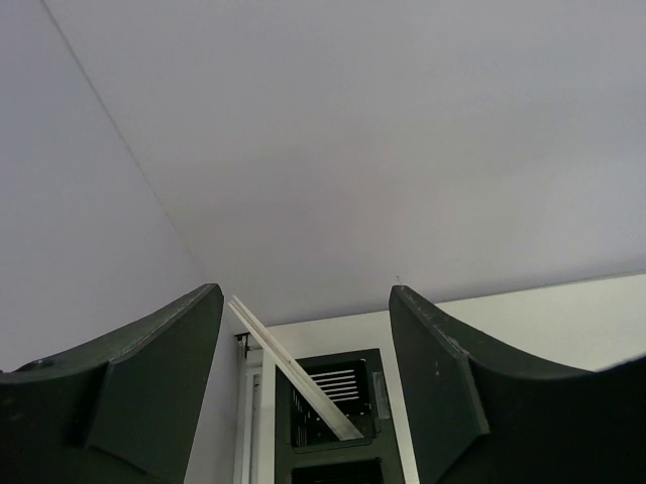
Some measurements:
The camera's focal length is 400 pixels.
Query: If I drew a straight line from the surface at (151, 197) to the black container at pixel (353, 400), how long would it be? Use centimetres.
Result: I'd say 30.9 cm.
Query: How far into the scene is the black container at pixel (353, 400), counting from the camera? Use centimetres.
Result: Approximately 43.6 cm.
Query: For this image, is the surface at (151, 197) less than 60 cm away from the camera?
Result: Yes.
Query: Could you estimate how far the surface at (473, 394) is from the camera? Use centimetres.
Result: About 7.0 cm from the camera.
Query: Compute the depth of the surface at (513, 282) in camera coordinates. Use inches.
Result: It's roughly 22.4 in from the lens.
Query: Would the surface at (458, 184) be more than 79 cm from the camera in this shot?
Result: No.
